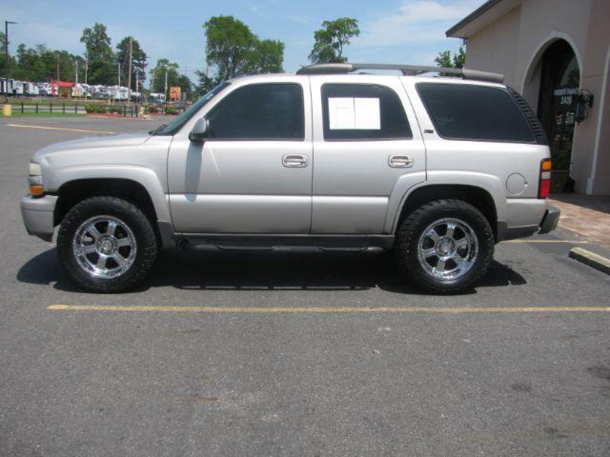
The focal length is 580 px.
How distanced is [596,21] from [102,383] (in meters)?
12.4

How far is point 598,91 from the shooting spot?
1214 centimetres

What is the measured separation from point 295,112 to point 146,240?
1.83 meters

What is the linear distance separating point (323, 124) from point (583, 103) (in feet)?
30.3

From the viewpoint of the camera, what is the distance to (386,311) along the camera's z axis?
517 cm

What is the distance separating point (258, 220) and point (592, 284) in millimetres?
3702

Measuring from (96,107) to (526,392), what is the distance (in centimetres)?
5237

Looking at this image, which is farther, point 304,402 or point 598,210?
point 598,210

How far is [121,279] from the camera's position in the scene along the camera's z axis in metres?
5.42

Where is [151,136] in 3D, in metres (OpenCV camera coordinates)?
(-1.47, -0.87, 5.48)

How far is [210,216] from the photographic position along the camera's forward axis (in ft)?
17.5

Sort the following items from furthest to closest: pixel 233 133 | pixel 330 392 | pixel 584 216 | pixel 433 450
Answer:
pixel 584 216
pixel 233 133
pixel 330 392
pixel 433 450

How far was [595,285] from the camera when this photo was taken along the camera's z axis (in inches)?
244

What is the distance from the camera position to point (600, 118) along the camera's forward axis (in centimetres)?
1209

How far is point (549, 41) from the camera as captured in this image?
14.1 metres

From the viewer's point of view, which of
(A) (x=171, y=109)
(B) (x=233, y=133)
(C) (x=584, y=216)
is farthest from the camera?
(A) (x=171, y=109)

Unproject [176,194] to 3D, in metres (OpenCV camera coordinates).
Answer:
(-1.18, -0.31, 5.30)

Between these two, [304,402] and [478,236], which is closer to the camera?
[304,402]

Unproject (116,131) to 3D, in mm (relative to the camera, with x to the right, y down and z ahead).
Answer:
(-9795, -5057, 29922)

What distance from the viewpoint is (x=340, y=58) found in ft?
225

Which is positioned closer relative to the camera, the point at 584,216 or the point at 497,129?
the point at 497,129

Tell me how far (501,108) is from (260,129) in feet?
7.88

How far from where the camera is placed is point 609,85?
39.0 feet
